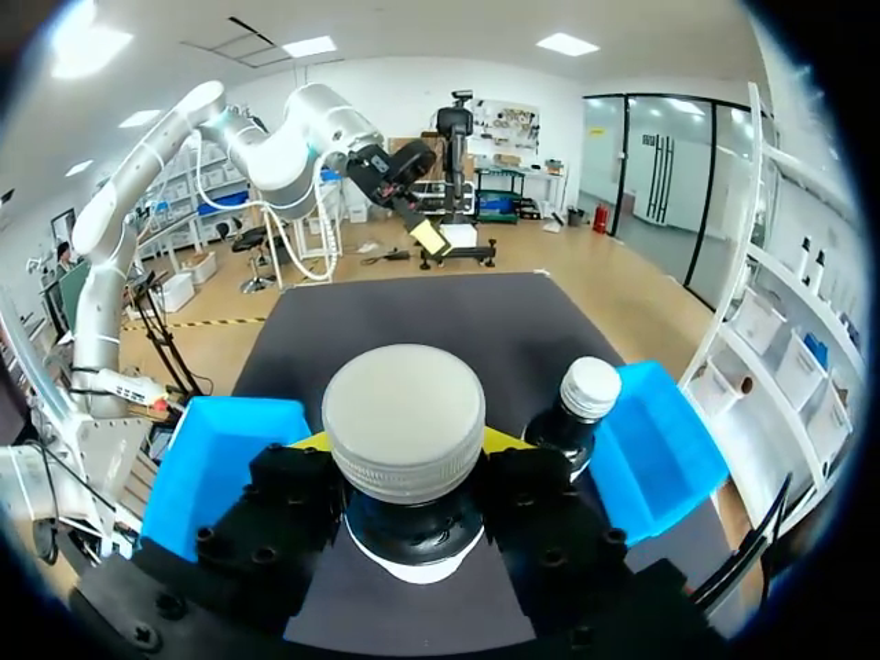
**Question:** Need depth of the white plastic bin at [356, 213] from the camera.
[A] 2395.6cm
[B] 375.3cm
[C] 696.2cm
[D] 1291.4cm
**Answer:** [B] 375.3cm

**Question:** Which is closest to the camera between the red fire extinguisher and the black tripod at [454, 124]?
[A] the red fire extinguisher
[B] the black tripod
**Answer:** [B] the black tripod

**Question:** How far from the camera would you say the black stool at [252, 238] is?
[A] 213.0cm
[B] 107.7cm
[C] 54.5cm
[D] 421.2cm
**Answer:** [A] 213.0cm

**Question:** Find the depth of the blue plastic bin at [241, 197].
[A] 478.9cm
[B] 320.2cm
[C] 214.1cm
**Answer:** [B] 320.2cm

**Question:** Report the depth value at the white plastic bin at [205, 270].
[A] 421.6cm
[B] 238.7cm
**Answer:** [B] 238.7cm

